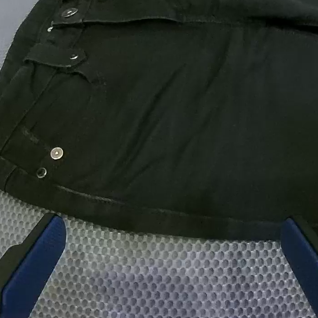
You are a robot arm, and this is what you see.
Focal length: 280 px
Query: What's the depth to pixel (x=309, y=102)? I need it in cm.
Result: 20.1 cm
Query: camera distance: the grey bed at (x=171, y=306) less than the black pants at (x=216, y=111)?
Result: Yes
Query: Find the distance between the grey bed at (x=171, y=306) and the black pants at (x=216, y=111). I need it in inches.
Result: 5.5 in
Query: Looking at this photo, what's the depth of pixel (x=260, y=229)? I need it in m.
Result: 0.169 m
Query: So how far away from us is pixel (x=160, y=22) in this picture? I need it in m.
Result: 0.245 m
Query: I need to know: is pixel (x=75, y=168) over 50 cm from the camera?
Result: No
